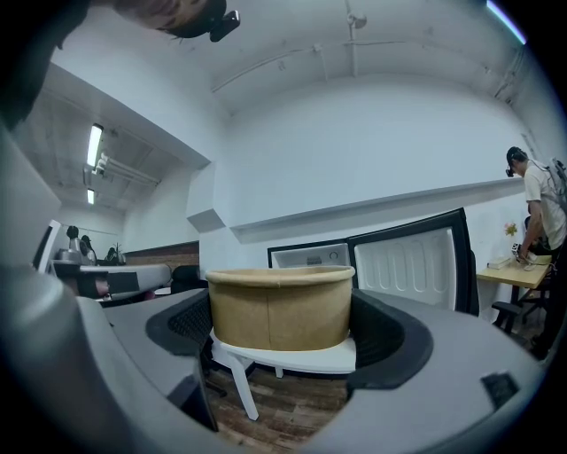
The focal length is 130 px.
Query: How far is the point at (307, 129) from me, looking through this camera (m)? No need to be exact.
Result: roughly 1.05 m
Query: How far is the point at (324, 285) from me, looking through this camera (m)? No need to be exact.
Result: roughly 0.06 m
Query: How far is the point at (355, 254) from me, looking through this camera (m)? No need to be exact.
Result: roughly 0.47 m
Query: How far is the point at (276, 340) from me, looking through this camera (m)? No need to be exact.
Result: roughly 0.05 m
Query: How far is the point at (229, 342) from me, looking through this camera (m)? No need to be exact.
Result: roughly 0.06 m
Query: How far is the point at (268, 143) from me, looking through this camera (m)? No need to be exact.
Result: roughly 1.16 m
